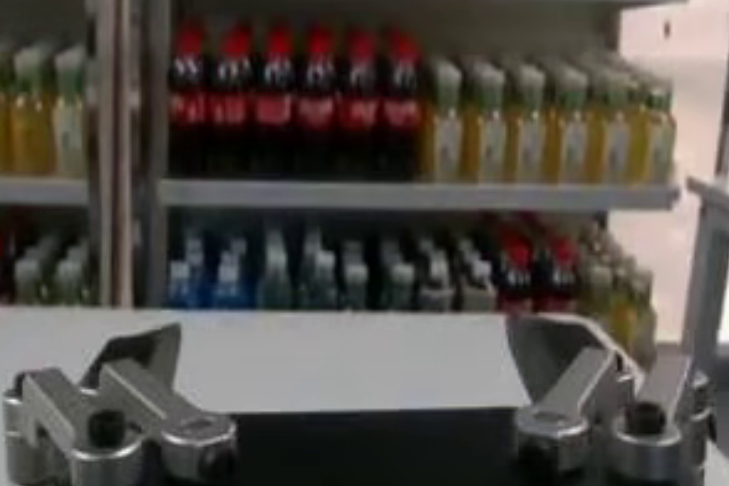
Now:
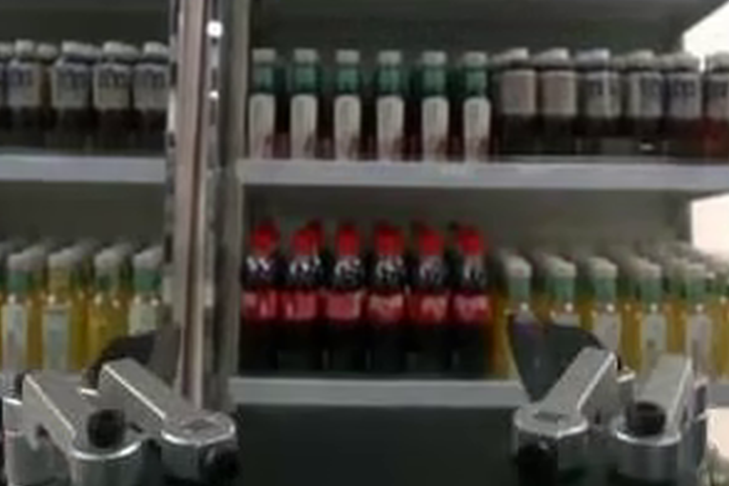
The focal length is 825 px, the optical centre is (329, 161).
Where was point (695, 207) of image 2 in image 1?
[625, 16]
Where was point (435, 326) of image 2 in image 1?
[364, 130]
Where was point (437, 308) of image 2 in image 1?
[367, 113]
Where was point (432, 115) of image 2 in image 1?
out of view
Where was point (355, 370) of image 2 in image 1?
[285, 173]
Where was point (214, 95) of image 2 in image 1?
out of view
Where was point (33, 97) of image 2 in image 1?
out of view
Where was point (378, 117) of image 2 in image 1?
out of view
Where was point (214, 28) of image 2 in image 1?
out of view
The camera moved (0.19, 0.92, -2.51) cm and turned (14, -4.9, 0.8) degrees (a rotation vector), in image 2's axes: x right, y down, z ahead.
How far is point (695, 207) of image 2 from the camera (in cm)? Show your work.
Match in image 1: (625, 16)
Lens distortion: small
Corrected for the turn = (625, 16) rotated by (-14, 4.9, -0.8) degrees = (702, 213)
Shift in x = 702 - 695 = 7 px, too small to triangulate
Depth ~ 166.4 cm
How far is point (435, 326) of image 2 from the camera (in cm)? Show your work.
Match in image 1: (364, 130)
Lens distortion: small
Corrected for the turn = (364, 130) rotated by (-14, 4.9, -0.8) degrees = (438, 334)
Shift in y = 334 - 326 = 8 px, too small to triangulate
Depth ~ 133.6 cm
